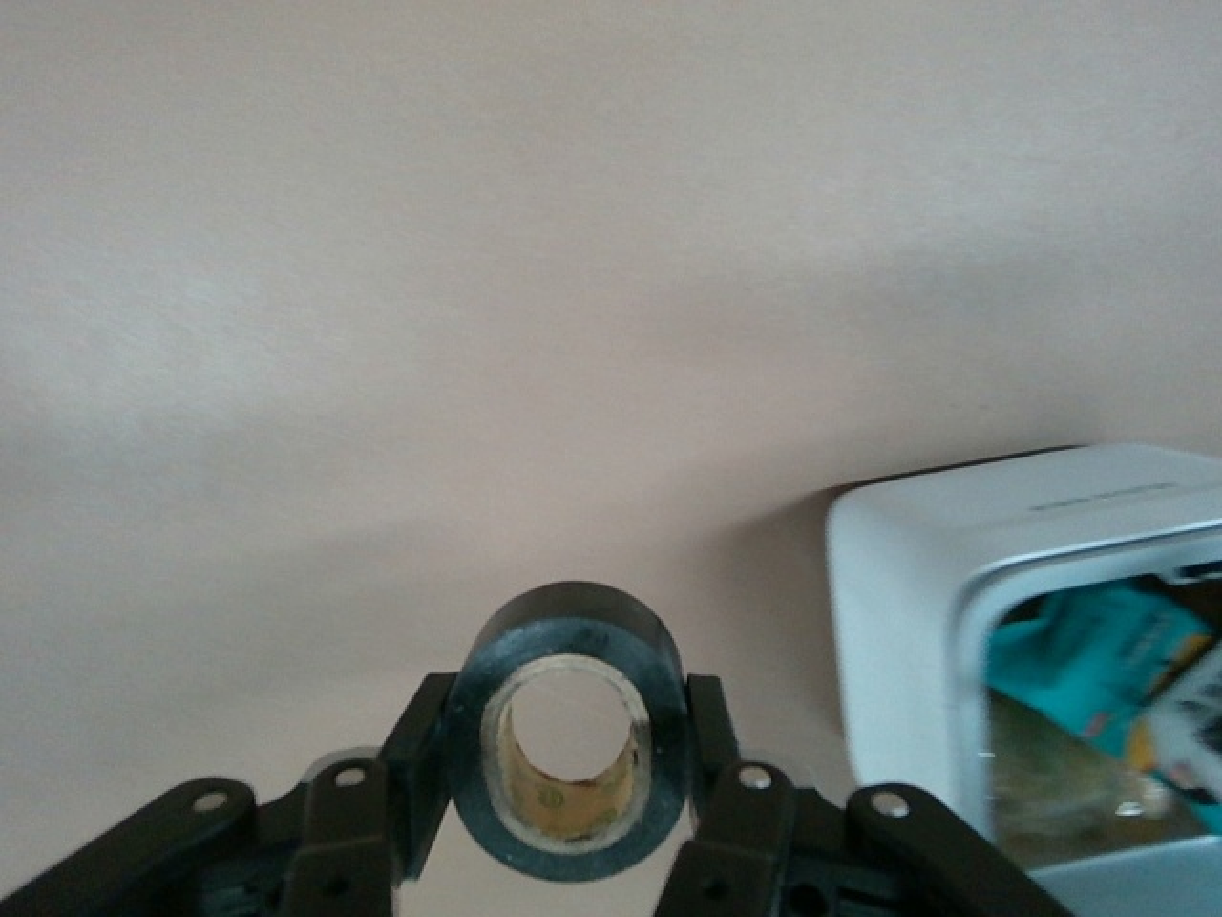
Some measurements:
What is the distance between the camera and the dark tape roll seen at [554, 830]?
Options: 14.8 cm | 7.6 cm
14.8 cm
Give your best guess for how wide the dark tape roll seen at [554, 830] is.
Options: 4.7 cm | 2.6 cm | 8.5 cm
4.7 cm
